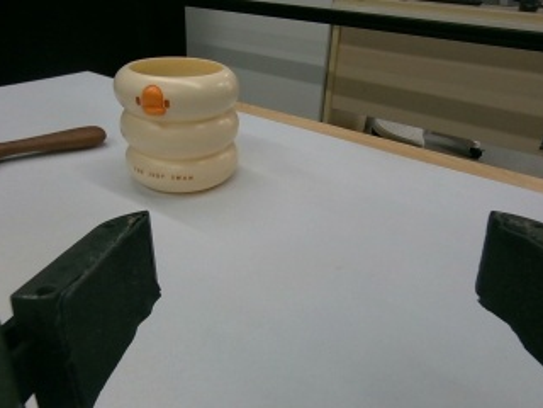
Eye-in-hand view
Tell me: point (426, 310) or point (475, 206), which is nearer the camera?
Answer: point (426, 310)
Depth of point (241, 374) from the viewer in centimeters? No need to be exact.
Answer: 18 cm
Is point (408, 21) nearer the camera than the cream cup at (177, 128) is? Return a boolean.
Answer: false
